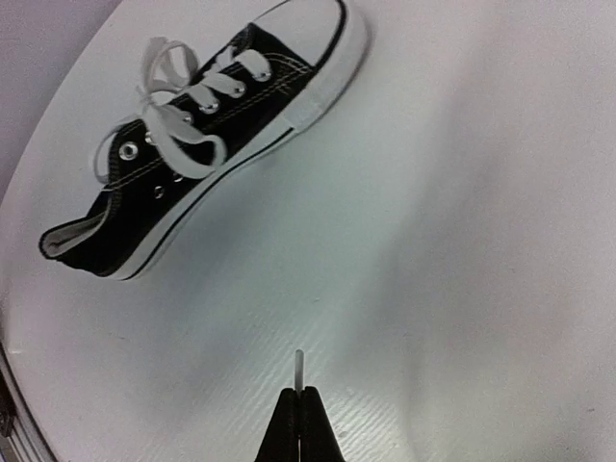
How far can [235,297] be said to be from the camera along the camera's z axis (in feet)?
0.63

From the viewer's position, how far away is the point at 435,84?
176mm

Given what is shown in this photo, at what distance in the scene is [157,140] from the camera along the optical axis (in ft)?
0.46

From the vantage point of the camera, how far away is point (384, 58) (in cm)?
19.0

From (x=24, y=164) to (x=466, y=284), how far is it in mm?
517

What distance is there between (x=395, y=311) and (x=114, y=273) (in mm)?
180

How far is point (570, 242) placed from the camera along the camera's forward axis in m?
0.14

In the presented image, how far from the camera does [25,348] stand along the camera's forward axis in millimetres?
274

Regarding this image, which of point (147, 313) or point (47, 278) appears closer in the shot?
point (147, 313)

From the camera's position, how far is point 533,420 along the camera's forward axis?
0.12 meters

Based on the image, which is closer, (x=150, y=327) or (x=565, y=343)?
(x=565, y=343)

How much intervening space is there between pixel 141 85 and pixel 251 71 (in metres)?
0.06

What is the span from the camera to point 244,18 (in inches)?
9.43

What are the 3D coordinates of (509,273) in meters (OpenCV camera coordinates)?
(0.106, 0.022, 0.145)

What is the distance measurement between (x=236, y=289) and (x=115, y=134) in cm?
11.4

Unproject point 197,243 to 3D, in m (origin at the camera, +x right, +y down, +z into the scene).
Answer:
(-0.067, 0.008, 0.210)

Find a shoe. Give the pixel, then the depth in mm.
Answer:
(193,144), 146 mm

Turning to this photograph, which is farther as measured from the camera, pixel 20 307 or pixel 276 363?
pixel 20 307
